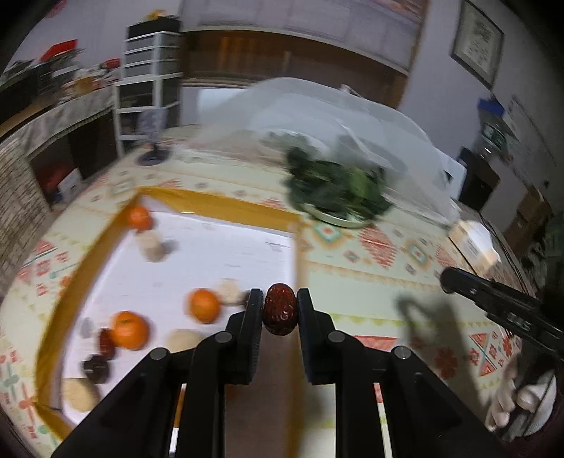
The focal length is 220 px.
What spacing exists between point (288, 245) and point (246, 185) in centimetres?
15.4

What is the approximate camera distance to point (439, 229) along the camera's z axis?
0.432 m

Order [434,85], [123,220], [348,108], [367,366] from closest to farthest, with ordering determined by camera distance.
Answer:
1. [367,366]
2. [123,220]
3. [348,108]
4. [434,85]

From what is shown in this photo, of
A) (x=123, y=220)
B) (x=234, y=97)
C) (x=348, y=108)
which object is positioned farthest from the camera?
(x=348, y=108)

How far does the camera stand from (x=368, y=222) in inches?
13.54

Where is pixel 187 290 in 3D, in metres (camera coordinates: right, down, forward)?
(-0.099, 0.055, 0.210)

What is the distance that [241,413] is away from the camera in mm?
136

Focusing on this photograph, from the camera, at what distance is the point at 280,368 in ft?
0.570

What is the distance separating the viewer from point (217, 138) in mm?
422

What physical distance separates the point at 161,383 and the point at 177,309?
0.514 ft

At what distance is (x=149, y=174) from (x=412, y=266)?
50.6 centimetres

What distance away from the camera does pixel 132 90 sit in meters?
0.876

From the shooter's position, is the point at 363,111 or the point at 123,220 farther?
the point at 363,111

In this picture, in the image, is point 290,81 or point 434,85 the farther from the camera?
point 434,85

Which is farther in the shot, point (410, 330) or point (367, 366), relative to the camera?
point (410, 330)

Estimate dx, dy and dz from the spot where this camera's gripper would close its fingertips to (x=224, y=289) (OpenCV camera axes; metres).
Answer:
(-0.055, 0.015, 0.073)

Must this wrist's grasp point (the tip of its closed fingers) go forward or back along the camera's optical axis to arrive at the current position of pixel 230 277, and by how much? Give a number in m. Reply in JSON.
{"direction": "forward", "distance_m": 0.104}

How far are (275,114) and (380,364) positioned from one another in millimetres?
509

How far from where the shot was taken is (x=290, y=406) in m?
0.150

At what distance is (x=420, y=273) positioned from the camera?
30.5 cm

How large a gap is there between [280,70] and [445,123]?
122.7 cm

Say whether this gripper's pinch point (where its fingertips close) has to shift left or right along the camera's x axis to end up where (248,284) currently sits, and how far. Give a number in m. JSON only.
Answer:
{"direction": "left", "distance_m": 0.035}

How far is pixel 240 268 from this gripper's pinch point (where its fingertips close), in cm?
12.4

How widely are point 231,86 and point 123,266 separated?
1.394 metres

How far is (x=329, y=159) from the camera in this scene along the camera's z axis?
0.486 metres

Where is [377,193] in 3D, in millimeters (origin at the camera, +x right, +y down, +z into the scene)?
(163, -76, 331)

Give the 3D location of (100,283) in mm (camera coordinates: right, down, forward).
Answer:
(-207, 52, 182)
